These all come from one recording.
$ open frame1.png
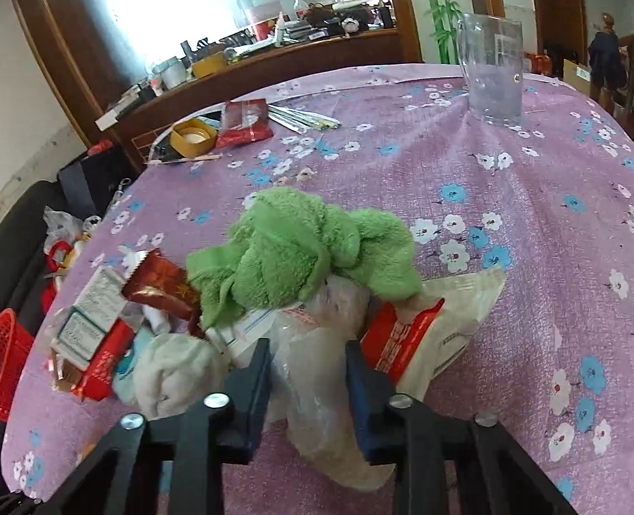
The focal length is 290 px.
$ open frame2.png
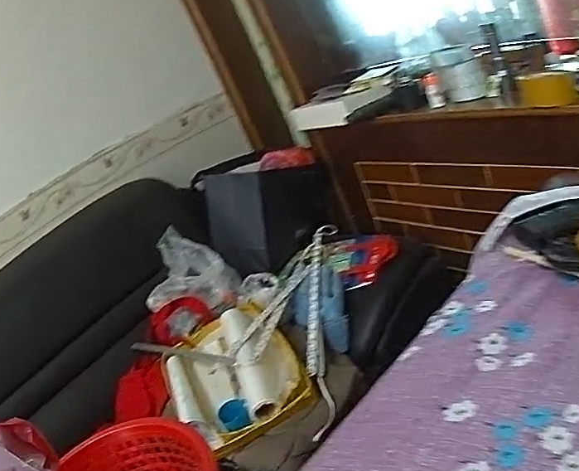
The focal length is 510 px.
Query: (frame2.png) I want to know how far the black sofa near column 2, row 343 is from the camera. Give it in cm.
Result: 105.6 centimeters
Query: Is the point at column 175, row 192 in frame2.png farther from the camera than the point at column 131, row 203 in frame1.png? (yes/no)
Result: yes
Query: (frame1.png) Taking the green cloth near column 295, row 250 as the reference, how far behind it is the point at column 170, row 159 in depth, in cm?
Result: 28.0 centimeters
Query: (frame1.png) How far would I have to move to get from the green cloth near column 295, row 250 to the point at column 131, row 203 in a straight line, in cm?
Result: 38.9 centimeters
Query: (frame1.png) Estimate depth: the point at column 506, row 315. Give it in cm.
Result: 14.7 centimeters
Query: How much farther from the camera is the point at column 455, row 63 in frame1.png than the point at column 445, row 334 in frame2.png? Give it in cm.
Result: 22.3 centimeters
